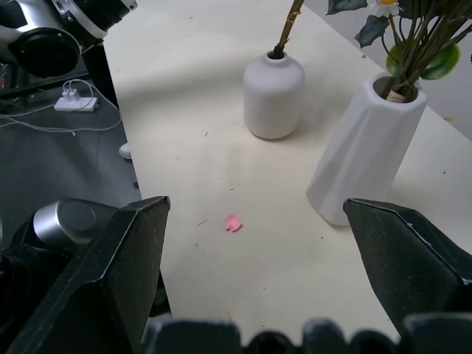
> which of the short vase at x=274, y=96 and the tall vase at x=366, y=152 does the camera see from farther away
short vase
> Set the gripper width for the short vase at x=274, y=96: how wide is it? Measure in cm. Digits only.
6.6
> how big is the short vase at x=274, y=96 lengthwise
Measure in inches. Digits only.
3.7
